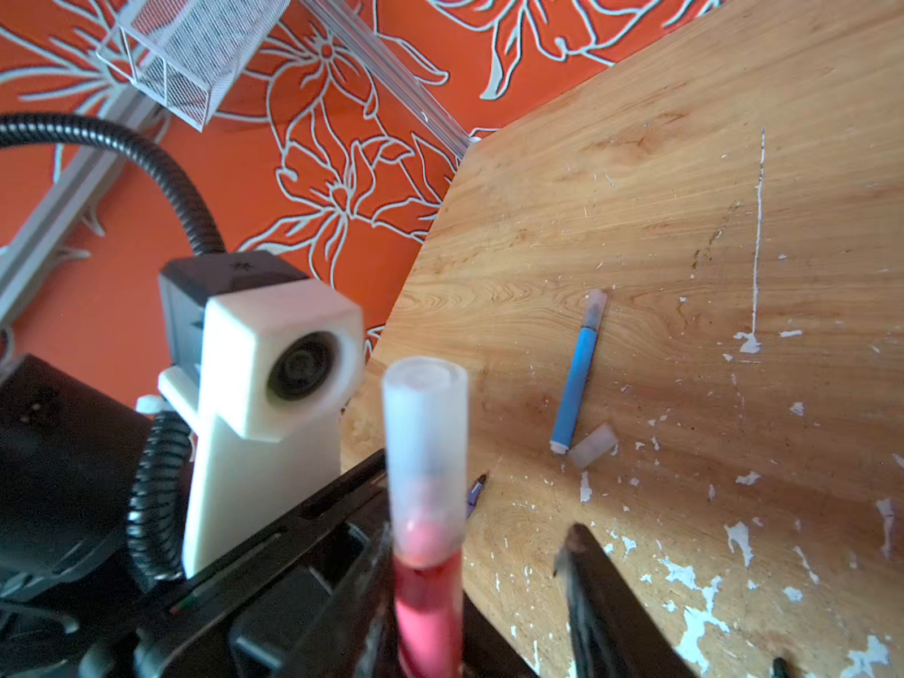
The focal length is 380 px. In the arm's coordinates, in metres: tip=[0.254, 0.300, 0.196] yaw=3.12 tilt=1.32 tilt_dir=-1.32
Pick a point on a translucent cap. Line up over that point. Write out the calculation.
Translucent cap: at (435, 524)
Where the gripper would land: (741, 616)
Gap right in the image ≈ 0.013 m (measured parallel to the ground, though from here the point appears left of the landing spot)
Gap up in the image ≈ -0.003 m
Image right, in the arm's axes = (cos(yaw), sin(yaw)) = (cos(3.12), sin(3.12)) = (-1.000, 0.022)
Image up, in the arm's axes = (-sin(yaw), cos(yaw)) = (-0.022, -1.000)
Move = gap right × image right + gap up × image up = 0.013 × (-1.000, 0.022) + (-0.003) × (-0.022, -1.000) = (-0.013, 0.003) m
New position = tip + move = (0.254, 0.300) + (-0.013, 0.003) = (0.241, 0.303) m
Distance to move = √((-0.013)² + 0.003²) = 0.013 m
Already lined up (within 0.02 m)? 0.013 < 0.02, so yes
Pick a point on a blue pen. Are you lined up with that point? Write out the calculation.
Blue pen: at (594, 300)
Where the gripper would land: (741, 616)
Gap right in the image ≈ -0.022 m
Gap up in the image ≈ 0.216 m
Image right, in the arm's axes = (cos(yaw), sin(yaw)) = (cos(3.12), sin(3.12)) = (-1.000, 0.022)
Image up, in the arm's axes = (-sin(yaw), cos(yaw)) = (-0.022, -1.000)
Move = gap right × image right + gap up × image up = -0.022 × (-1.000, 0.022) + 0.216 × (-0.022, -1.000) = (0.017, -0.216) m
New position = tip + move = (0.254, 0.300) + (0.017, -0.216) = (0.271, 0.084) m
Distance to move = √(0.017² + (-0.216)²) = 0.217 m
Lined up (within 0.02 m)? 0.217 ≥ 0.02, so no
